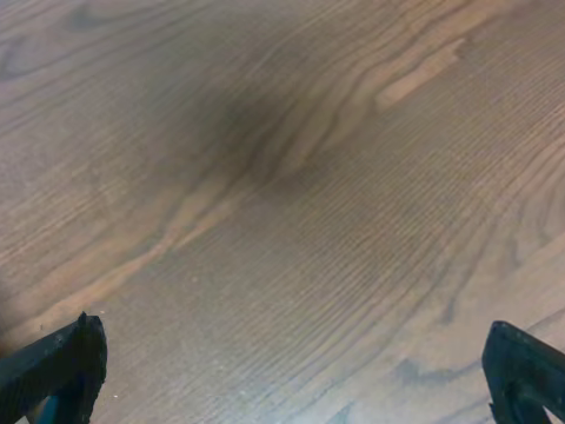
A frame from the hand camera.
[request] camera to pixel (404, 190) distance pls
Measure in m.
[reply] 0.33m.
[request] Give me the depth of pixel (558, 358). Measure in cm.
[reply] 7cm.
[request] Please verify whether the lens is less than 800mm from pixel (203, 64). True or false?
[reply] True.
